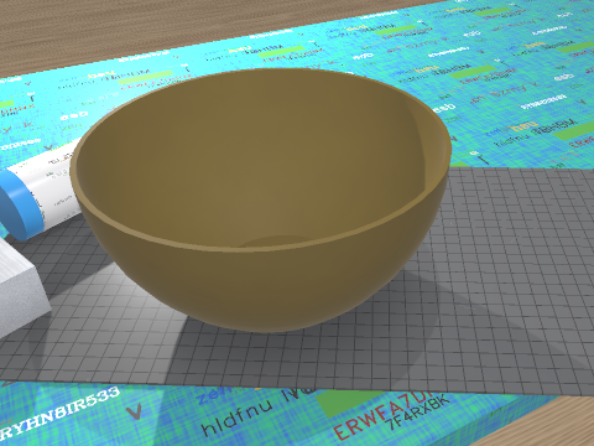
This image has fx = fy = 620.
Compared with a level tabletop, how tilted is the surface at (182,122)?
About 79 deg.
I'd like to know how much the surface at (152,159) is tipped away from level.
About 72 deg.
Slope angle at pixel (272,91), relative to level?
About 83 deg.
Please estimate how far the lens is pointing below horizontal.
About 36 deg.
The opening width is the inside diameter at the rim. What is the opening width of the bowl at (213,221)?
About 23.1 cm.
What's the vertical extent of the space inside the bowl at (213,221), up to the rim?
About 11.8 cm.
